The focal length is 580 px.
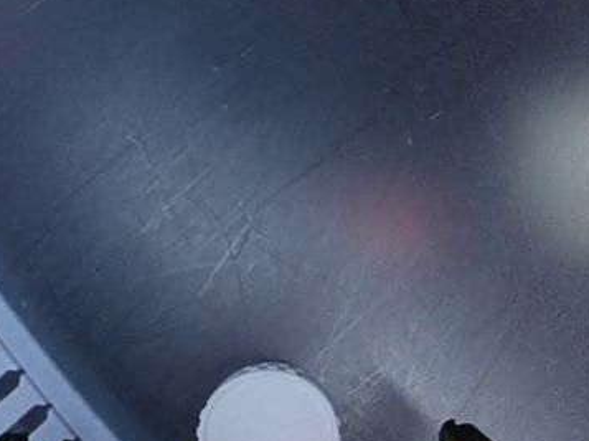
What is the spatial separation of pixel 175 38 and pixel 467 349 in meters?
0.11

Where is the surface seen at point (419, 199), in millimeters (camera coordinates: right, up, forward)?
(30, 5, 138)

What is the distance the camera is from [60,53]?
0.466 feet

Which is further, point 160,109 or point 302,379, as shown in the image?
point 160,109

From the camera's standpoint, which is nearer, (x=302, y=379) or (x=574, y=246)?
(x=302, y=379)

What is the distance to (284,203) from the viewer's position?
0.14m

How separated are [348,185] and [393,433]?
59 mm

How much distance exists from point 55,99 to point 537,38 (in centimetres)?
13.2

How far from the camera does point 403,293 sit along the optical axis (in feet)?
0.44

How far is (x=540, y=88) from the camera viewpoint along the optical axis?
0.14 meters

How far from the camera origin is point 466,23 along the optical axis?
0.484ft

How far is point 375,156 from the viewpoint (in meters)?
0.14

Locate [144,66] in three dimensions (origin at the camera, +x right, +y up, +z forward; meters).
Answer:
(-0.038, 0.039, 0.142)

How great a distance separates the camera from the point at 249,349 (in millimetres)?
131

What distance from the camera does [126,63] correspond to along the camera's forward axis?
0.14 m

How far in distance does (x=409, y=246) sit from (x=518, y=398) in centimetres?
4.6

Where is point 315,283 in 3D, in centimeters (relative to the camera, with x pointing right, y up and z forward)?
(0.5, -1.4, 13.4)

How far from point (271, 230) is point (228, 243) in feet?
0.03

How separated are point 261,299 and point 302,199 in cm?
2.5

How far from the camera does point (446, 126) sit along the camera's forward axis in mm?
142
